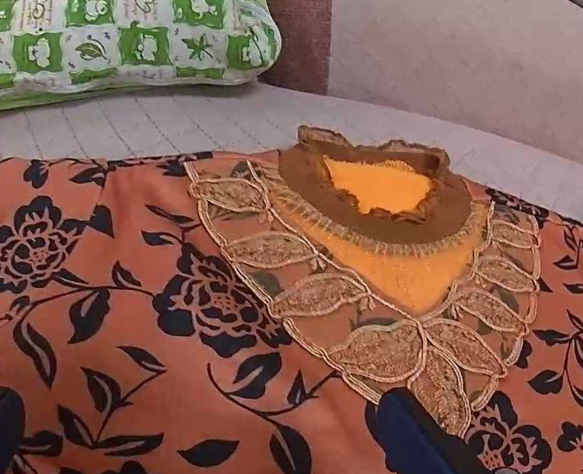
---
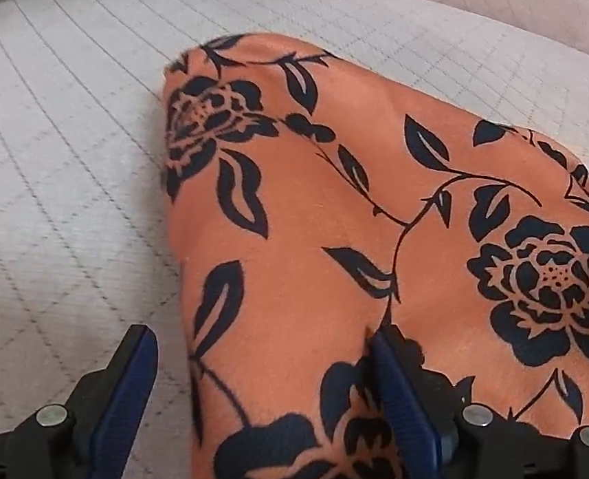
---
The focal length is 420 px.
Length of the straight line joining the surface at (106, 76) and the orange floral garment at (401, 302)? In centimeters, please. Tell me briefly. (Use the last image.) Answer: Looks like 25.6 centimeters.
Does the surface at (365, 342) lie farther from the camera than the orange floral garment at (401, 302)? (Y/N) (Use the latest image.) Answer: N
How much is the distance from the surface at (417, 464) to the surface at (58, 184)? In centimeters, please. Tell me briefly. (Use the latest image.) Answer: Around 22.2 centimeters, point to point.
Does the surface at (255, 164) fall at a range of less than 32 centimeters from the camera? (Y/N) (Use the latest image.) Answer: Y
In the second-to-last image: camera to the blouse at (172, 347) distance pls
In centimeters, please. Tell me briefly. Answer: Depth: 18.8 centimeters.
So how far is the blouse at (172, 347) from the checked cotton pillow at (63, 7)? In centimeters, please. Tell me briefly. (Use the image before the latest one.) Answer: Best guess: 31.1 centimeters.
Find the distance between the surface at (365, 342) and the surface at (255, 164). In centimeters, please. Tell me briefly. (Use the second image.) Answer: Best guess: 7.1 centimeters.
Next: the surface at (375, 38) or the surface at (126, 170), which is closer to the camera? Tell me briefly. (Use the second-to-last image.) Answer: That's the surface at (126, 170).
